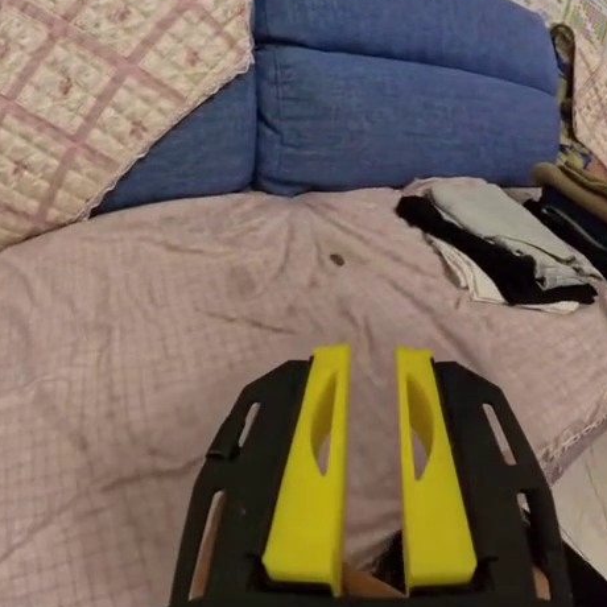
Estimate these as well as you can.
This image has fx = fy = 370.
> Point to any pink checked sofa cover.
(x=137, y=392)
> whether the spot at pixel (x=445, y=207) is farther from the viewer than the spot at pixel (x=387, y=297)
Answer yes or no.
Yes
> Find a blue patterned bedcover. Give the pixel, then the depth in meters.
Not found
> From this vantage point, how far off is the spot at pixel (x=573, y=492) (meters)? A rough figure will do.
1.2m
